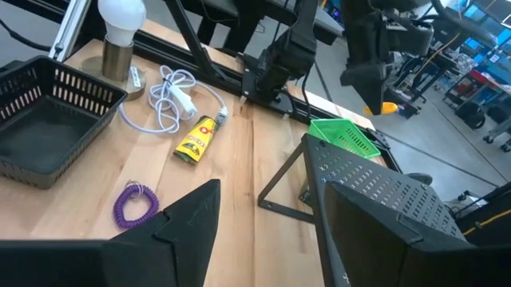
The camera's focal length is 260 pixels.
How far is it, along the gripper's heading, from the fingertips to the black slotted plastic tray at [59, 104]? Approx. 0.251 m.
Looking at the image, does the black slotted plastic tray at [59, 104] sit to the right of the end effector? No.
